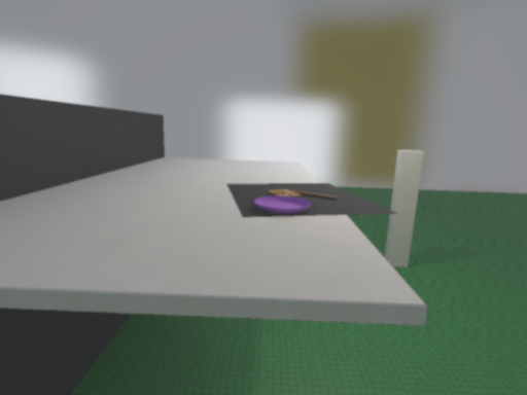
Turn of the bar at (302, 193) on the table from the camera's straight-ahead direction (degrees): 60°
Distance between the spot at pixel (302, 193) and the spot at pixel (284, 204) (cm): 15 cm
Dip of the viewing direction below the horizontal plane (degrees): 12°
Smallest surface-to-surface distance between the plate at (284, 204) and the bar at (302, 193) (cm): 11 cm
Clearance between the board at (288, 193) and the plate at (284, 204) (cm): 3 cm
